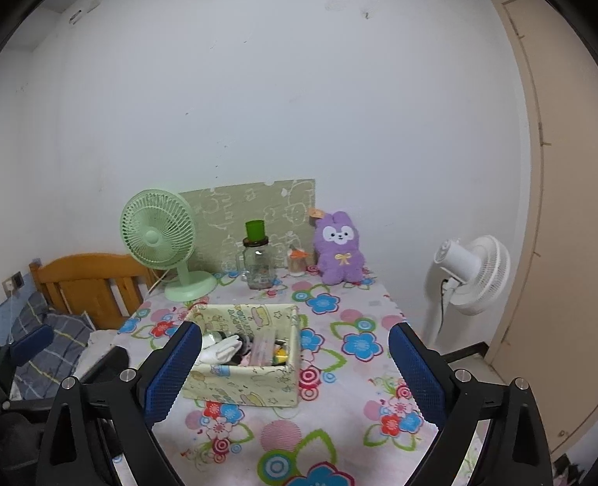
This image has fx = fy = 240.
**Question:** Next: depth of the surface at (142, 184) minus depth of the surface at (376, 321). Roughly is fine. Tell me briefly.
**Answer:** Roughly 18 cm farther from the camera.

**Question:** What's the camera-distance offset of the surface at (325, 148) beyond the surface at (253, 362)? Roughly is fine. Answer in a sentence.
**Answer:** It's 36 cm farther away.

**Question:** Depth reading at the surface at (277, 338)? Roughly is fine. Tell me briefly.
**Answer:** Maybe 42 cm.

